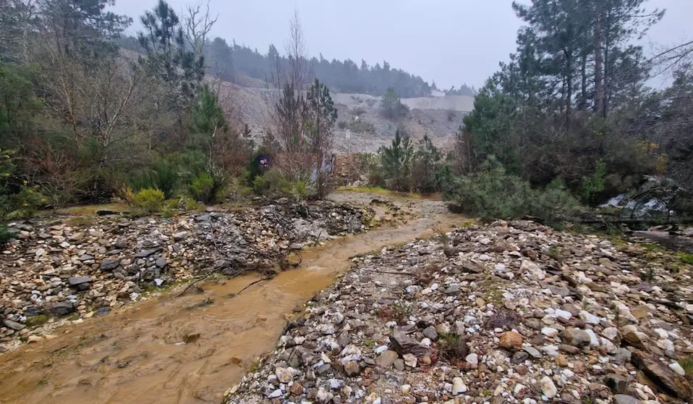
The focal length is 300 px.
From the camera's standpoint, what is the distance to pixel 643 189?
262 inches

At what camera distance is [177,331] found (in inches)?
138

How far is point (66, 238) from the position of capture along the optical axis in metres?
4.74

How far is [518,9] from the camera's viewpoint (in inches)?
640

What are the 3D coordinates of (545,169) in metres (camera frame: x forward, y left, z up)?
(11.29, -7.49, 1.21)

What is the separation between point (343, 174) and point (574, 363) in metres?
16.8

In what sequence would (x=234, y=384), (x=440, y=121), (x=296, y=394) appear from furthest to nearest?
(x=440, y=121)
(x=234, y=384)
(x=296, y=394)

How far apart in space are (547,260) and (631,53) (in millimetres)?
15227

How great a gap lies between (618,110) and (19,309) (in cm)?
1575

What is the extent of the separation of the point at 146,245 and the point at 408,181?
465 inches

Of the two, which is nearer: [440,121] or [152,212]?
[152,212]

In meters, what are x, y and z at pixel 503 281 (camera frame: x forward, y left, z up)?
(3.19, -1.67, -0.84)

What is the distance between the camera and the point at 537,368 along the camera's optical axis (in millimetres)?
1981

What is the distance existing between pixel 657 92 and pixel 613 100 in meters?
5.47

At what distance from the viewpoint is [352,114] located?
43969mm

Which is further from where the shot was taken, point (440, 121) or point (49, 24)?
point (440, 121)

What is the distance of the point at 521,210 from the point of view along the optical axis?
7.41 meters

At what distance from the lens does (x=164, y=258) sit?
4.98 m

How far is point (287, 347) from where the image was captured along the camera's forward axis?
9.29ft

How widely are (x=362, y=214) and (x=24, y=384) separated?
7352mm

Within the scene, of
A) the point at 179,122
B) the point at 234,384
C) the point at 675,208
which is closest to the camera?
the point at 234,384

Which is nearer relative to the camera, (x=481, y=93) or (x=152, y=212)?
(x=152, y=212)

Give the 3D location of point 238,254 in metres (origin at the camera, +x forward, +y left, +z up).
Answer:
(5.70, 2.06, -1.00)
